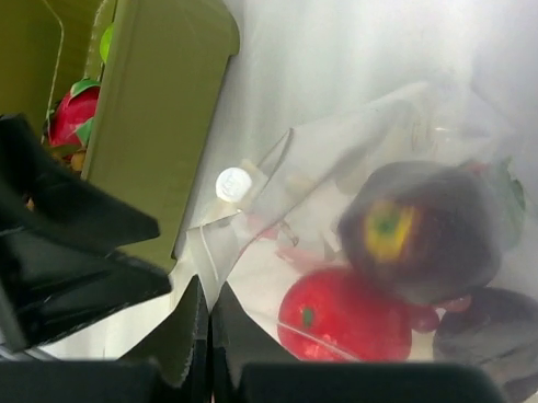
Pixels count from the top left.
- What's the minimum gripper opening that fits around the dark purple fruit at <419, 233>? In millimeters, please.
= 106
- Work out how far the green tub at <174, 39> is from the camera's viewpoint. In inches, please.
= 14.1
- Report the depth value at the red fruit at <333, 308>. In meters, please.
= 0.278
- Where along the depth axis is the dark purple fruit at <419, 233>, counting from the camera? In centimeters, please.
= 29.4
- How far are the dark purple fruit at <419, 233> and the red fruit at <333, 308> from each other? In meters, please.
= 0.081
